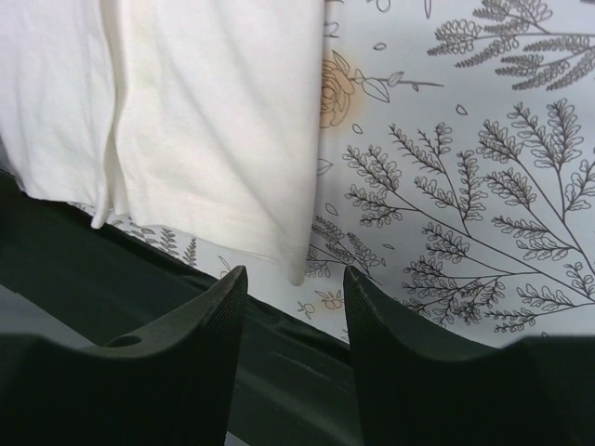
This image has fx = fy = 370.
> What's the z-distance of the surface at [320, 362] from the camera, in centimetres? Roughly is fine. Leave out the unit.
20
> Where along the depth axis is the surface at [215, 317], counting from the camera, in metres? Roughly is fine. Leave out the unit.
0.09
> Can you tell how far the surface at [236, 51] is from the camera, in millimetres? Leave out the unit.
151
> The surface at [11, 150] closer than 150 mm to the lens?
nope
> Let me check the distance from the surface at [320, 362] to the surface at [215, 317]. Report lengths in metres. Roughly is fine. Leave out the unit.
0.13
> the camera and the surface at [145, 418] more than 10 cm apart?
nope
